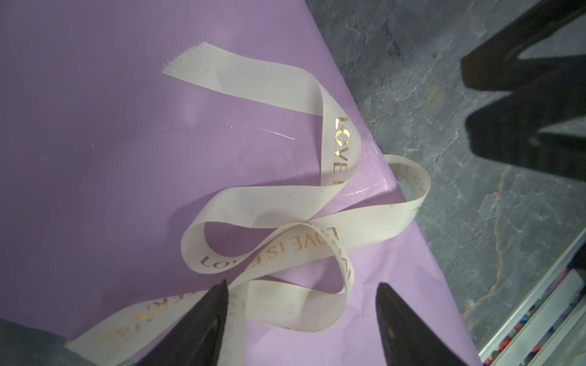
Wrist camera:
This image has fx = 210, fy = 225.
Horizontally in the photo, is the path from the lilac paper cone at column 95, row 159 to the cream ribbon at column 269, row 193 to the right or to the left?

Right

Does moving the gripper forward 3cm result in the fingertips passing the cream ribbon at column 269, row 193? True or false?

False

